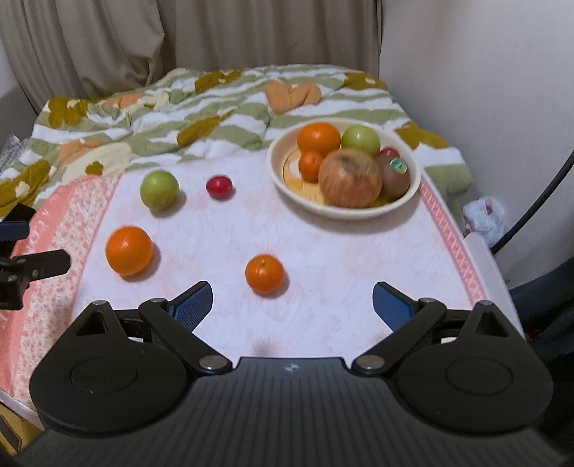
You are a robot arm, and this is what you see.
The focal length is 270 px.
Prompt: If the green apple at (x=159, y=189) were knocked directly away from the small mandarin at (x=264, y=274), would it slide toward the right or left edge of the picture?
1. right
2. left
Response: 2

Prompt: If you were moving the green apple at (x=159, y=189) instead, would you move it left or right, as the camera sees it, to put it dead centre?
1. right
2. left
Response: 1

